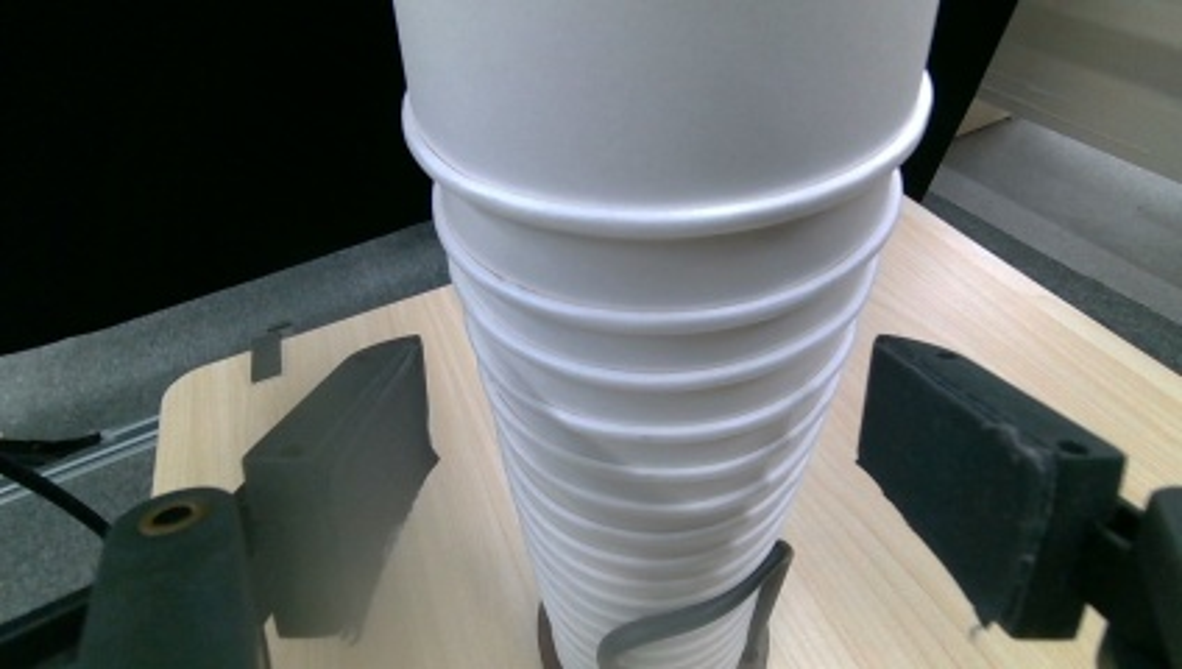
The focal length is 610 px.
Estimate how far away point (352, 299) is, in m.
1.460
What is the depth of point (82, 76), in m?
0.970
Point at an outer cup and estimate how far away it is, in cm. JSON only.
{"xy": [706, 271], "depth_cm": 8.6}
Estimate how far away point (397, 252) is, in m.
1.567
